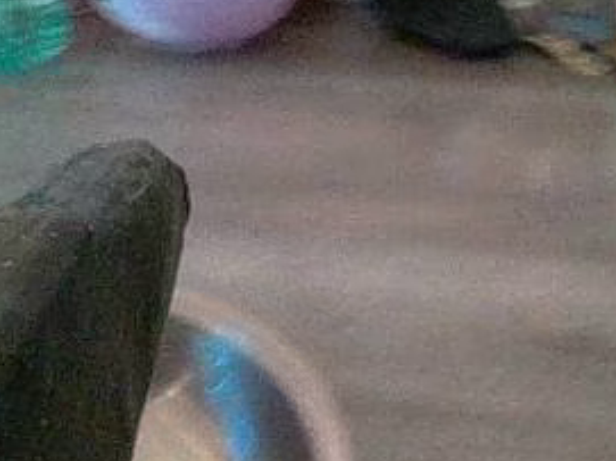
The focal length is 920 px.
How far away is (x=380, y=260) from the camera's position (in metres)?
0.309

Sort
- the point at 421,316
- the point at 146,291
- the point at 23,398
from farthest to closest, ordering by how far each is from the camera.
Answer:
the point at 421,316
the point at 146,291
the point at 23,398

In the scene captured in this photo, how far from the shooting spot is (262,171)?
1.210ft

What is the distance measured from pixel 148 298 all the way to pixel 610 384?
0.631ft

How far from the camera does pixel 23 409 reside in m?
0.067

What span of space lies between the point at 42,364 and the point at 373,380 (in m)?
0.187

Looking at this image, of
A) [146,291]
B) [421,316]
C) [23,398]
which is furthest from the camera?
[421,316]

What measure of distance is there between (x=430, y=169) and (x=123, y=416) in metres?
0.306

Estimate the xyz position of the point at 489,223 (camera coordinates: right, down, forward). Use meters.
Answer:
(0.067, -0.003, 0.339)

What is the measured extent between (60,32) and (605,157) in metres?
0.280

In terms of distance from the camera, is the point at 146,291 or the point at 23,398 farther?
the point at 146,291

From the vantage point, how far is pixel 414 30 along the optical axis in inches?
21.33

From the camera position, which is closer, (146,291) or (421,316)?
(146,291)

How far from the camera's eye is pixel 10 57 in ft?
1.483

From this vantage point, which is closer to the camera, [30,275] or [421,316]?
[30,275]

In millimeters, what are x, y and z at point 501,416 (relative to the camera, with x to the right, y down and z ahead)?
(50, 47, 239)

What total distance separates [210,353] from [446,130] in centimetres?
23.9

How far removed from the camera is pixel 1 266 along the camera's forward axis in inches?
2.86

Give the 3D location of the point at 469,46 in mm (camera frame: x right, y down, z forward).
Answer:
(95, -109, 530)

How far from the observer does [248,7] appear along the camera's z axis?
497 mm

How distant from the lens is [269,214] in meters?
0.336

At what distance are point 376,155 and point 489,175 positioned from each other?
0.162 feet

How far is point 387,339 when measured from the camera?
0.879ft
